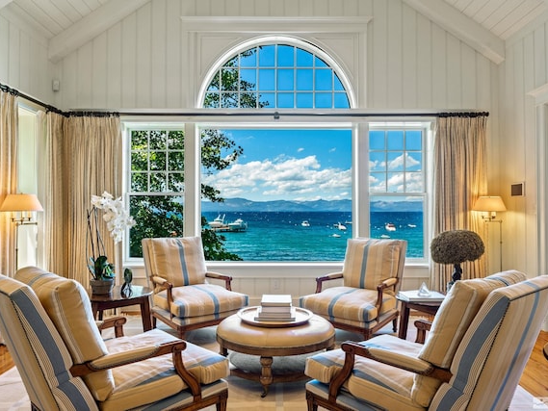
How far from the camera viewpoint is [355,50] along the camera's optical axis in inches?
198

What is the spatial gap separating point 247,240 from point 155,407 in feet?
24.9

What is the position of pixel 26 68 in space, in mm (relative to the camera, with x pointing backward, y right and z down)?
(-4429, -2701, -1492)

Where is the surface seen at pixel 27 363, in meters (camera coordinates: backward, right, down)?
(-1.80, -1.09, 0.70)

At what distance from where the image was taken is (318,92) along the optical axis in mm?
5159

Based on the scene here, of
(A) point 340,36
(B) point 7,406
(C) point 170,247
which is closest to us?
(B) point 7,406

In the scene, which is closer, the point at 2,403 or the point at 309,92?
the point at 2,403

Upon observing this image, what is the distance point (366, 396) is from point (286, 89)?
403cm

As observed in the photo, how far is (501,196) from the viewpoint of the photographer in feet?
16.3

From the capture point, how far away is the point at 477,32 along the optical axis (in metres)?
4.79

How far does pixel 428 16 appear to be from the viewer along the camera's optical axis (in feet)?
16.1

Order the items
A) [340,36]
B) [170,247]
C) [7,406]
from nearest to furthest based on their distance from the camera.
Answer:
1. [7,406]
2. [170,247]
3. [340,36]

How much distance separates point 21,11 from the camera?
13.8 ft

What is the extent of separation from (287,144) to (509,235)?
5.24m

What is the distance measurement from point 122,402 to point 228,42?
4301 mm

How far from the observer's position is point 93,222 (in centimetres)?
485

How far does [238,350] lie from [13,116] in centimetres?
315

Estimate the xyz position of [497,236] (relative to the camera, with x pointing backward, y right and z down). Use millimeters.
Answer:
(-4978, 2743, 378)

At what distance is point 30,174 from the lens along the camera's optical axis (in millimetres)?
4538

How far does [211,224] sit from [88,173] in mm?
4149

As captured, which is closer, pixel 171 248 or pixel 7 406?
pixel 7 406

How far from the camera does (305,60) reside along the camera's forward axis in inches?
205

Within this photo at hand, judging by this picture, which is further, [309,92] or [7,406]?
[309,92]
